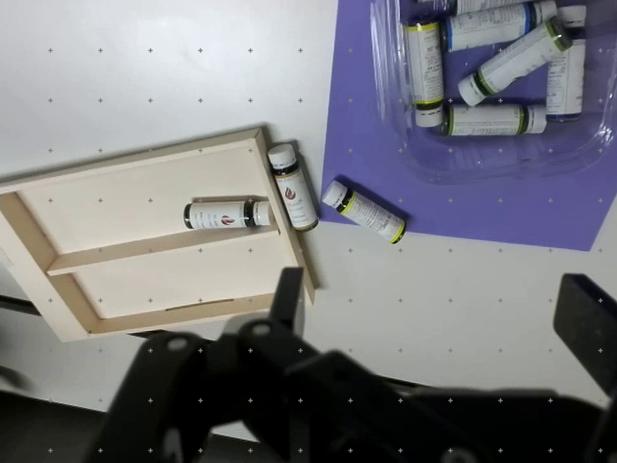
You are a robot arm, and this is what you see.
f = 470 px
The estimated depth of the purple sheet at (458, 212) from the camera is 42.3 cm.
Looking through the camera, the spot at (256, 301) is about 49.0 cm away.
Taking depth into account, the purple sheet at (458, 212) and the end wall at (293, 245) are 15.5 cm apart.
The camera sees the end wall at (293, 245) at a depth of 43.6 cm.
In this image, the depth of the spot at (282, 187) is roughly 40.6 cm.
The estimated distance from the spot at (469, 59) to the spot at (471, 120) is 4.4 cm.
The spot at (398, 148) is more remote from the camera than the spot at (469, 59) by 5.4 cm.
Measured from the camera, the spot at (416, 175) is 40.6 cm away.
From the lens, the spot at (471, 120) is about 35.4 cm away.
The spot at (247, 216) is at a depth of 42.4 cm.
